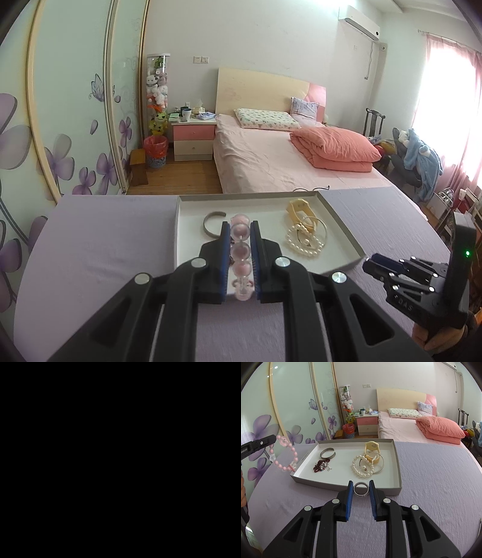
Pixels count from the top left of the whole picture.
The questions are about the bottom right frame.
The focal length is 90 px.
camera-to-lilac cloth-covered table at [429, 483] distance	20 cm
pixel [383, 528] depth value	14 cm
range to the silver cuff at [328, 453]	36 cm
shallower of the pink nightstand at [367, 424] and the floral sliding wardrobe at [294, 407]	the floral sliding wardrobe
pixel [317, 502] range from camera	20 cm
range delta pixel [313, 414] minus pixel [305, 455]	82 cm
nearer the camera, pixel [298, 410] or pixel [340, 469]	pixel [340, 469]
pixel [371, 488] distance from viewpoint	10 cm
